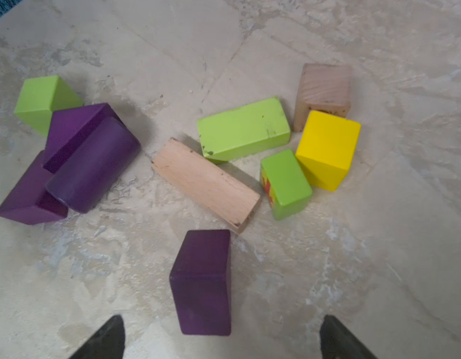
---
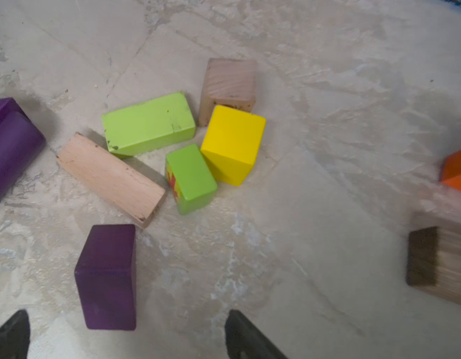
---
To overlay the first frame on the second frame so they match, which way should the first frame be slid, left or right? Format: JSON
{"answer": "left"}
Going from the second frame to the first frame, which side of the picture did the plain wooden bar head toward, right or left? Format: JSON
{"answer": "right"}
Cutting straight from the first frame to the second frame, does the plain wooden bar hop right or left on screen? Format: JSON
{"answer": "left"}
